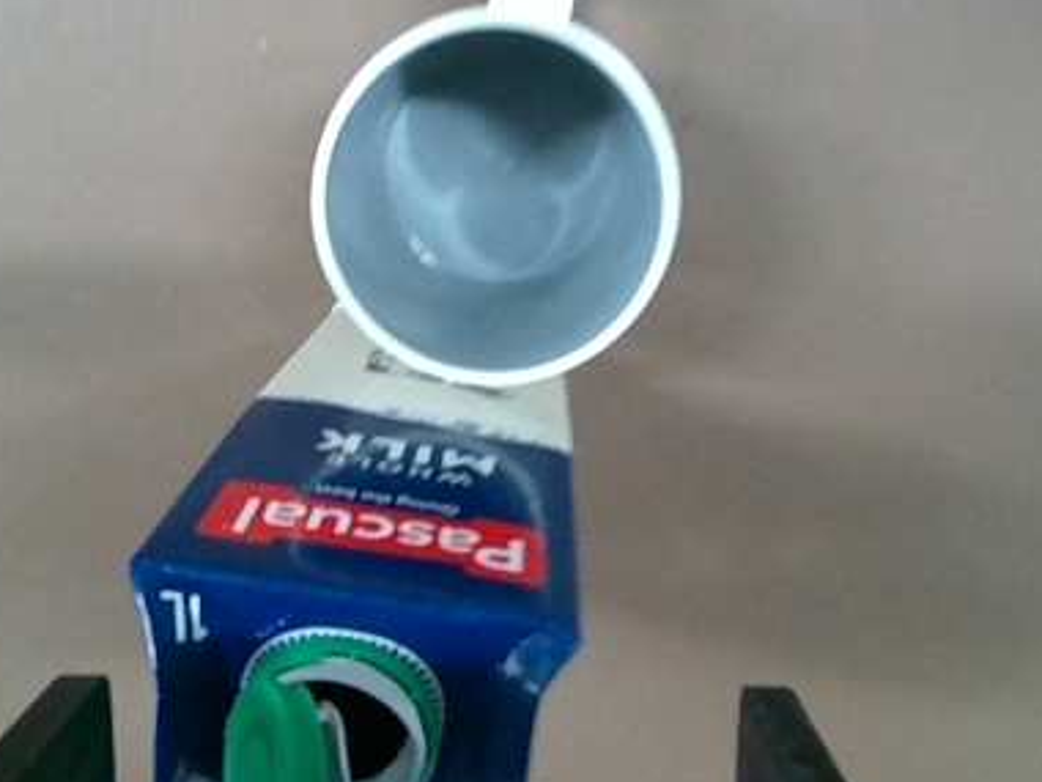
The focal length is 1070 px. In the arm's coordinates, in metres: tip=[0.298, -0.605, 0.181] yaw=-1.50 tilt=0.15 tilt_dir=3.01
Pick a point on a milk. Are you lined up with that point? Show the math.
Milk: at (366, 728)
Where the gripper would land: (427, 743)
Error right in the picture ≈ -0.008 m
Error up in the picture ≈ 0.009 m
Picture right, in the arm's axes = (cos(yaw), sin(yaw)) = (cos(-1.50), sin(-1.50)) = (0.071, -0.997)
Picture up, in the arm's axes = (-sin(yaw), cos(yaw)) = (0.997, 0.071)
Move = error right × picture right + error up × picture up = -0.008 × (0.071, -0.997) + 0.009 × (0.997, 0.071) = (0.008, 0.009) m
Goal = tip + move = (0.298, -0.605) + (0.008, 0.009) = (0.306, -0.596) m
Length of the move = √(0.008² + 0.009²) = 0.012 m
Lined up (within 0.02 m)? 0.012 < 0.02, so yes
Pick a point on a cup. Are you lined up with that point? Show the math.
Cup: at (494, 193)
Where the gripper would land: (427, 743)
Error right in the picture ≈ 0.007 m
Error up in the picture ≈ 0.068 m
Picture right, in the arm's axes = (cos(yaw), sin(yaw)) = (cos(-1.50), sin(-1.50)) = (0.071, -0.997)
Picture up, in the arm's axes = (-sin(yaw), cos(yaw)) = (0.997, 0.071)
Move = error right × picture right + error up × picture up = 0.007 × (0.071, -0.997) + 0.068 × (0.997, 0.071) = (0.068, -0.002) m
Goal = tip + move = (0.298, -0.605) + (0.068, -0.002) = (0.366, -0.607) m
Length of the move = √(0.068² + (-0.002)²) = 0.068 m
Lined up (within 0.02 m)? 0.068 ≥ 0.02, so no
